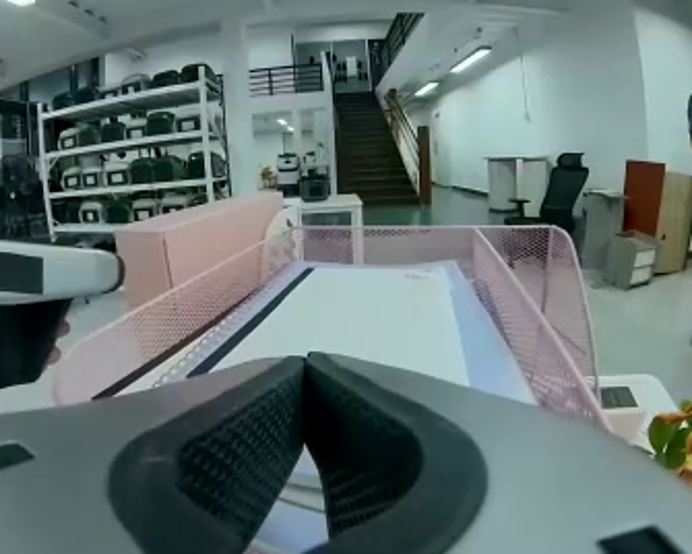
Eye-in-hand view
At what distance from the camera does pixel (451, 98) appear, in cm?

519.4 centimetres, roughly.

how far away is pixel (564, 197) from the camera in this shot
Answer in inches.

Somewhere near 101.5 inches.

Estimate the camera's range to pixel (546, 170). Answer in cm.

Somewhere near 320.9 centimetres.

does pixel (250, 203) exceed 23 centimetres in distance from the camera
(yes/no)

Yes.

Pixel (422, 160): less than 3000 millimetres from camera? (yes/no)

No.

